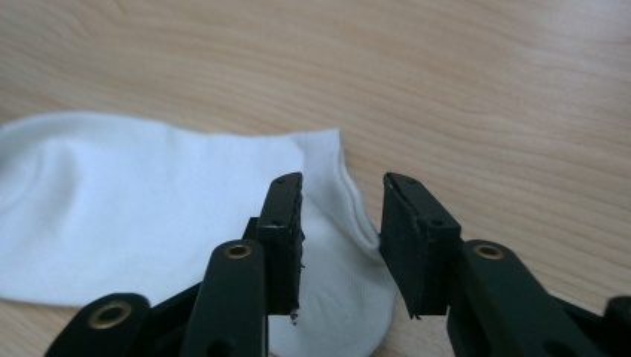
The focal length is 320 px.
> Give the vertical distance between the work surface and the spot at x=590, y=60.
Approximately 0.0cm
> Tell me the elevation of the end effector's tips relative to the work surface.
Approximately 2.0cm
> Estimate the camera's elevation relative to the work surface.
Approximately 12.0cm
